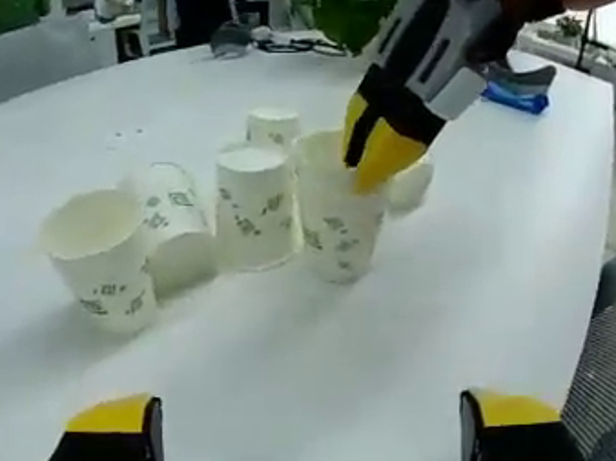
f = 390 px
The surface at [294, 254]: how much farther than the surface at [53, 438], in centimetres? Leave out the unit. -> 15.0
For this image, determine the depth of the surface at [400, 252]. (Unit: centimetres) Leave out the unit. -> 33.1
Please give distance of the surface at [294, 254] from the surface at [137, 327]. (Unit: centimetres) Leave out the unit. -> 14.2
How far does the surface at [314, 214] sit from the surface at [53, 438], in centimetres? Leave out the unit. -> 23.5
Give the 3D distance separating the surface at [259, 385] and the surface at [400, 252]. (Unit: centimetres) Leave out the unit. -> 17.2
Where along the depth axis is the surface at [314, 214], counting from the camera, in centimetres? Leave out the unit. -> 26.9
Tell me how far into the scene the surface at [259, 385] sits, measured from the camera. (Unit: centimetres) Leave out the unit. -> 22.5
